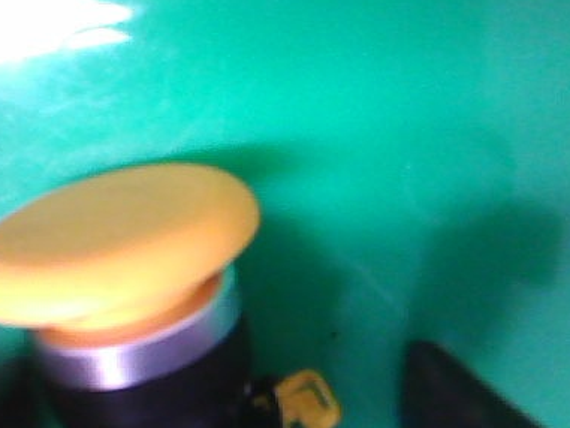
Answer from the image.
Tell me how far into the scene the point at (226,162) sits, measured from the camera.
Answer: 116 mm
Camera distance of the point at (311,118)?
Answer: 115 mm
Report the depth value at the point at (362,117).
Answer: 116 mm
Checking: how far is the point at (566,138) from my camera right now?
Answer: 121 mm
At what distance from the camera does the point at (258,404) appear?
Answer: 115 mm
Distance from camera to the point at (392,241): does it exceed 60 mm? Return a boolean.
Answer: true
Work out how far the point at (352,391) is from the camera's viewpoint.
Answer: 130 mm
